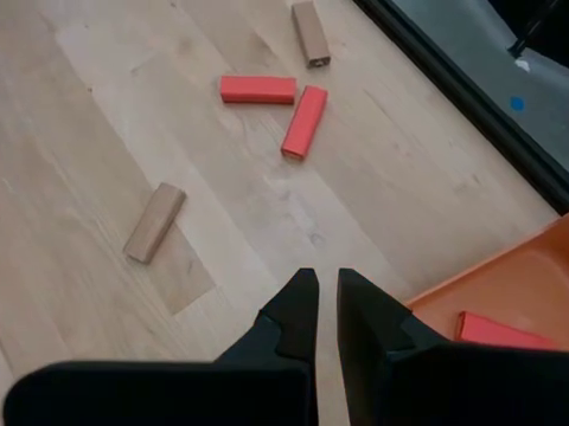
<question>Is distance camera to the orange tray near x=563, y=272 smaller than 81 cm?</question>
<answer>yes</answer>
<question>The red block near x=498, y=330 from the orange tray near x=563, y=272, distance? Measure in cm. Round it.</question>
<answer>8 cm</answer>
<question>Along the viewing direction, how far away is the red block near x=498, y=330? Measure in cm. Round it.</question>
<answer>32 cm</answer>
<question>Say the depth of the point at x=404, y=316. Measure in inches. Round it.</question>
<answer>3 in</answer>
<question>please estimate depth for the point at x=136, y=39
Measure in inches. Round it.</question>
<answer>17 in</answer>
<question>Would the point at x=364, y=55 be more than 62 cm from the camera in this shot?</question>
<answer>no</answer>
